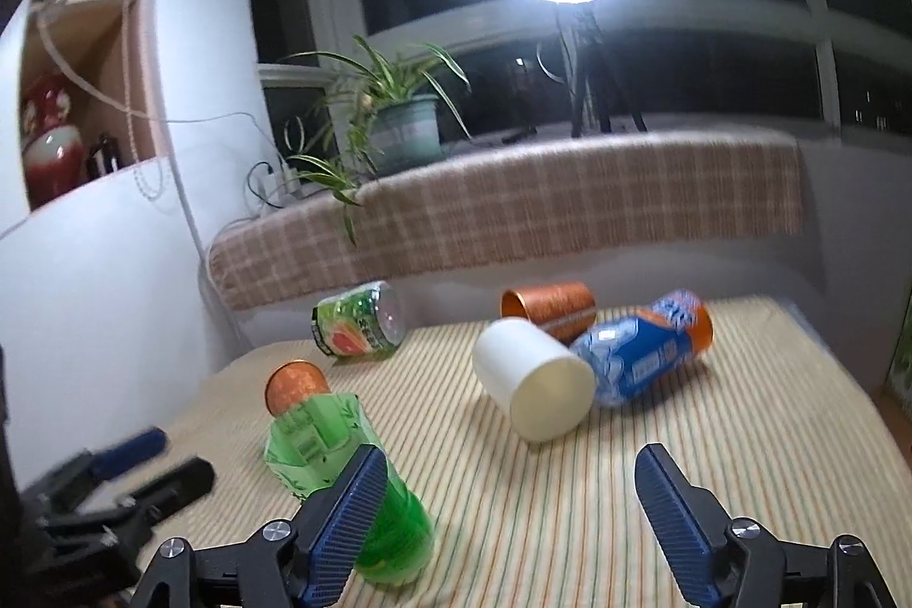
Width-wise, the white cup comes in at 6.5 cm.
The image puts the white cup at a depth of 27.2 cm.
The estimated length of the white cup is 10.8 cm.
